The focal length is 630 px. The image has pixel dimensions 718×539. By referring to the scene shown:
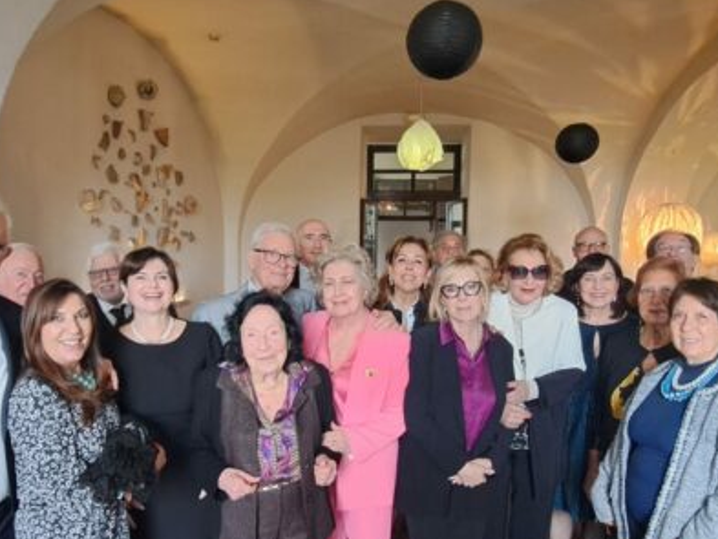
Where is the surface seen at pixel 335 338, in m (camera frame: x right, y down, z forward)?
(-0.09, 0.28, 2.47)

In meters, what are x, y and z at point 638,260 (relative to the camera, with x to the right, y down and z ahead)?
(3.63, -0.10, 8.16)

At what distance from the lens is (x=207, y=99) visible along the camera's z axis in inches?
299

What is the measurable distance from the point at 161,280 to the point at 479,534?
1557 millimetres

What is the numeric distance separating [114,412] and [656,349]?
7.11ft

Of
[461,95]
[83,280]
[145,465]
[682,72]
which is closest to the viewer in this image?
[145,465]

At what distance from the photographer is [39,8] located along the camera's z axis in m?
3.19

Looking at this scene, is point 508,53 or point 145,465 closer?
point 145,465

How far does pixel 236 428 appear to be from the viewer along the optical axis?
205 centimetres

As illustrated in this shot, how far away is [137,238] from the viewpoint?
6.36 metres

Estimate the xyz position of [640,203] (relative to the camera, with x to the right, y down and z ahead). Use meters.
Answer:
(3.67, -0.84, 8.25)

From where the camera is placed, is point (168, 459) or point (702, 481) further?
point (168, 459)

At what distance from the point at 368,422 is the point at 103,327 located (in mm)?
1016

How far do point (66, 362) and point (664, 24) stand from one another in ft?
20.3

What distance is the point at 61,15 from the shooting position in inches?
157

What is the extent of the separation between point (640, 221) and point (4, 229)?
7787 mm

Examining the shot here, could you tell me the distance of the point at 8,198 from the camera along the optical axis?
4598 millimetres

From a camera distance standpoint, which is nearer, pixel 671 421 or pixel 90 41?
pixel 671 421

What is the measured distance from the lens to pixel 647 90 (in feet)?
24.2

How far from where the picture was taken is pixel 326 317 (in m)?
2.54

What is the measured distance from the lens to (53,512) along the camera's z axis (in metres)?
1.80

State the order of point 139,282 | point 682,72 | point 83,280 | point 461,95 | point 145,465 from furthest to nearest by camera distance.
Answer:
1. point 461,95
2. point 682,72
3. point 83,280
4. point 139,282
5. point 145,465

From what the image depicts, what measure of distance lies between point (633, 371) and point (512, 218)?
8080mm
